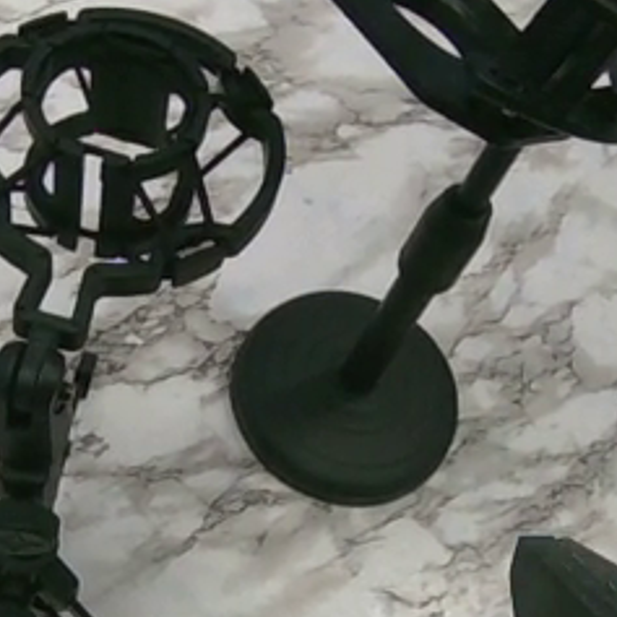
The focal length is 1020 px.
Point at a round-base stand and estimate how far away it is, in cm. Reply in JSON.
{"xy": [344, 449], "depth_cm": 46.4}
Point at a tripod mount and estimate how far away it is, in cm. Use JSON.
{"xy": [61, 170], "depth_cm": 27.7}
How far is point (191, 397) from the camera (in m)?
0.47
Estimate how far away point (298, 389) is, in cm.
47.1
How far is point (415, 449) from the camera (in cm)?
47.5
